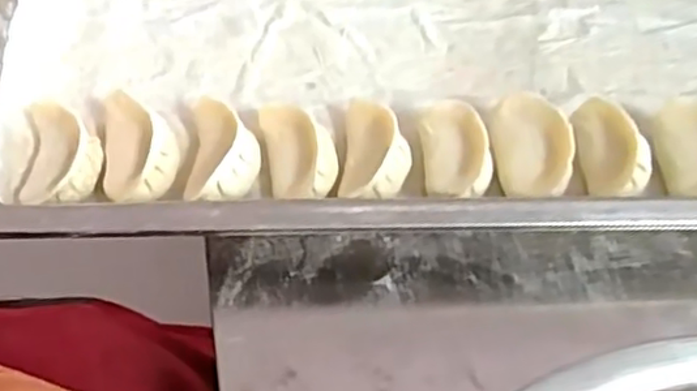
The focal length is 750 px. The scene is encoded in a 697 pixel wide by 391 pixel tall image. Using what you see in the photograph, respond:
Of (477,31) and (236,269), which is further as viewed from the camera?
(477,31)

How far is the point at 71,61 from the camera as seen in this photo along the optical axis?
0.361m

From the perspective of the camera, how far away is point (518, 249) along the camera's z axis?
0.344 m

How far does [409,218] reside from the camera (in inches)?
11.48

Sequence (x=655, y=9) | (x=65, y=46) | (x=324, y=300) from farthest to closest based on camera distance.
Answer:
1. (x=655, y=9)
2. (x=65, y=46)
3. (x=324, y=300)

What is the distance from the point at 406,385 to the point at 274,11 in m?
0.200

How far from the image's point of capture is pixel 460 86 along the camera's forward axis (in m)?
0.377

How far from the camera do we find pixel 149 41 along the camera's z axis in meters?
0.373

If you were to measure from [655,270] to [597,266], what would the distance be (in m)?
0.027

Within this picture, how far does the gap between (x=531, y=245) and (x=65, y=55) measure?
24.1 cm

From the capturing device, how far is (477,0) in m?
0.402

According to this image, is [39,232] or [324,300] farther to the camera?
[324,300]

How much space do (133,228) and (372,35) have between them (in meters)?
0.172

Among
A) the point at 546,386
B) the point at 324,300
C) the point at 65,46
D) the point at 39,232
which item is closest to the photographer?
the point at 546,386

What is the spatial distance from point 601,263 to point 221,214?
0.172 meters

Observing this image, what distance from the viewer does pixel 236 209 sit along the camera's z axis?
0.286 meters

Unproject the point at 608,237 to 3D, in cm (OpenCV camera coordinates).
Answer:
(11.6, 1.9, 34.9)

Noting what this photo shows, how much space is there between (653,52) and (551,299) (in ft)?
0.488

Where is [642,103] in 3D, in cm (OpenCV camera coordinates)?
(14.5, -4.6, 38.4)

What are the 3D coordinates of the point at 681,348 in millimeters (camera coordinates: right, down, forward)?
(101, 47, 242)

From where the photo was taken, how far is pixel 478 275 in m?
0.337

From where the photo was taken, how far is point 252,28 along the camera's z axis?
15.09 inches

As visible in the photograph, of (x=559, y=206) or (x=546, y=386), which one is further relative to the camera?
(x=559, y=206)
